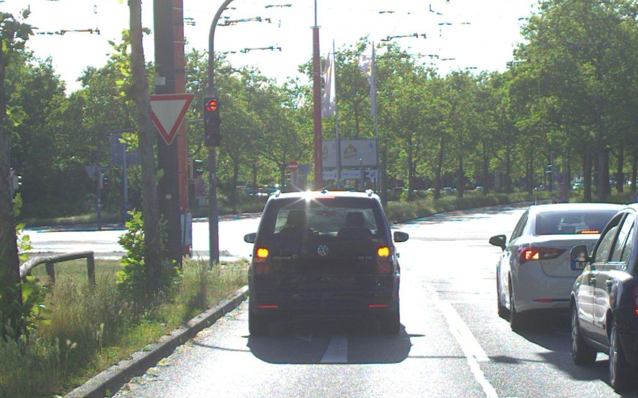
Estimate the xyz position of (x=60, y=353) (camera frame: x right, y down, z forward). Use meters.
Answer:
(-2.20, 1.31, 15.38)

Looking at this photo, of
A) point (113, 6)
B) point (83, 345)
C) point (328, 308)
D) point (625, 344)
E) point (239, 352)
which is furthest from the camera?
point (113, 6)

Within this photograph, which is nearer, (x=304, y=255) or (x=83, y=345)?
(x=83, y=345)

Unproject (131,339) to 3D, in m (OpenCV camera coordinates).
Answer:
(-1.75, 1.30, 16.83)

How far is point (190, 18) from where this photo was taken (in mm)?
52142

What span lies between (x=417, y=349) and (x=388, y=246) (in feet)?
6.01

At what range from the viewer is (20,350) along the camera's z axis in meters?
12.7

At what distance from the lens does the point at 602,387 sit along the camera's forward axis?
14811 millimetres

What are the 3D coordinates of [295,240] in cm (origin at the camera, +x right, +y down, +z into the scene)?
(-26, 46, 1987)

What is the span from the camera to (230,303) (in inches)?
922

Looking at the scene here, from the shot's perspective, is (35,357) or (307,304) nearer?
(35,357)

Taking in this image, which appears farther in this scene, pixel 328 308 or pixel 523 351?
pixel 328 308

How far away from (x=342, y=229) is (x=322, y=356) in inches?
115

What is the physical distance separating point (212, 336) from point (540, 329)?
150 inches

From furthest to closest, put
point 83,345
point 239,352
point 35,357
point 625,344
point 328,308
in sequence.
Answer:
point 328,308, point 239,352, point 83,345, point 625,344, point 35,357

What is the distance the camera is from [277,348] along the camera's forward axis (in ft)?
61.0

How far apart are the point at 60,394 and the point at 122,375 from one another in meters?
1.39

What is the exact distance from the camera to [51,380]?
13.4 m

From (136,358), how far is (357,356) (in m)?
2.58

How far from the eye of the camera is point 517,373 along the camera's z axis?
15.6 meters

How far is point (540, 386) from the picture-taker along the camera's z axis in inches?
573

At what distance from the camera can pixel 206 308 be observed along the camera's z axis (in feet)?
73.2

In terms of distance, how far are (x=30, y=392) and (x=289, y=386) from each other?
287 centimetres
